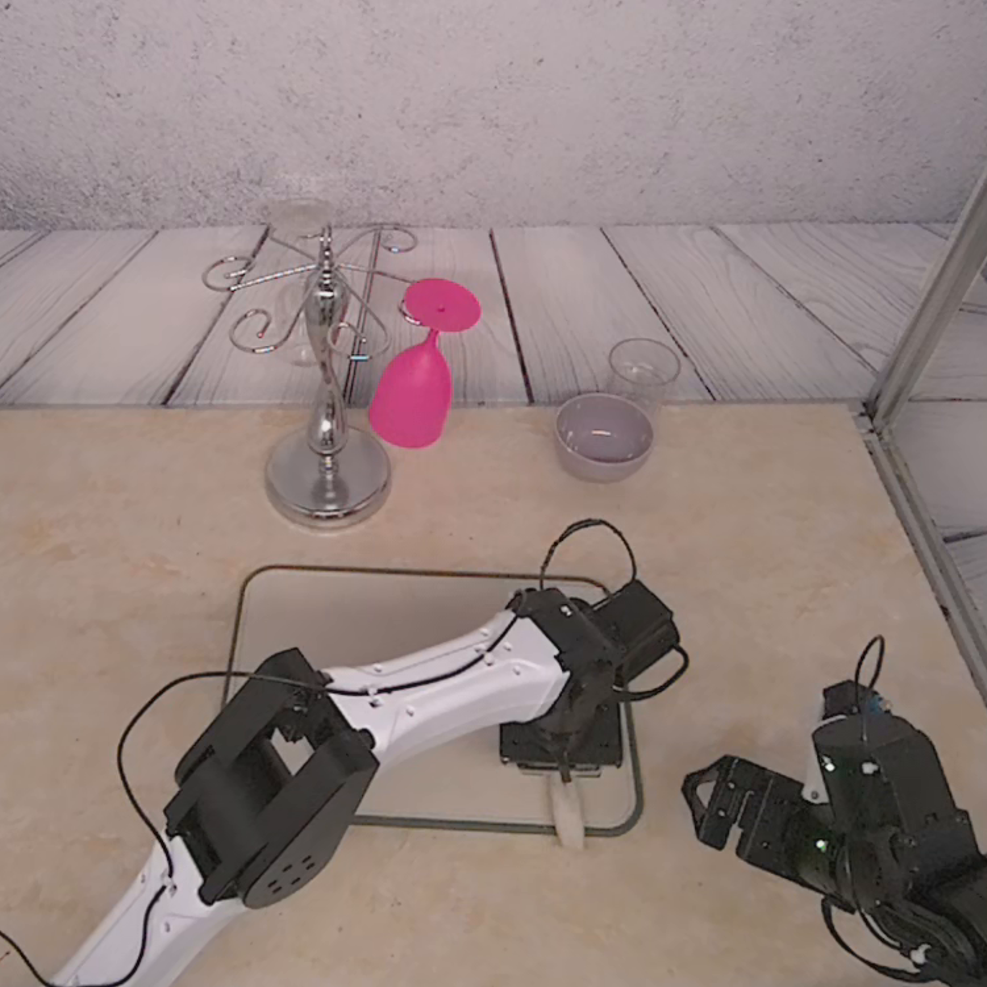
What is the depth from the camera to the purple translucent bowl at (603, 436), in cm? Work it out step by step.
Edges: (553, 436), (653, 436)
Physical span ≈ 11.4 cm
Span in the image = 653 - 553 = 100 px
Focal length ≈ 990 px
Depth = focal length * physical span / span in the image = 990 * 11.4 / 100 = 112.9 cm
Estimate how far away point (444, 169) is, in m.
1.03
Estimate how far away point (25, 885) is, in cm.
86.7
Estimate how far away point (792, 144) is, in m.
1.01
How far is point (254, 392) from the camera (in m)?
1.25
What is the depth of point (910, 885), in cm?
56.9
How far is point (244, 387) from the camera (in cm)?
125.3
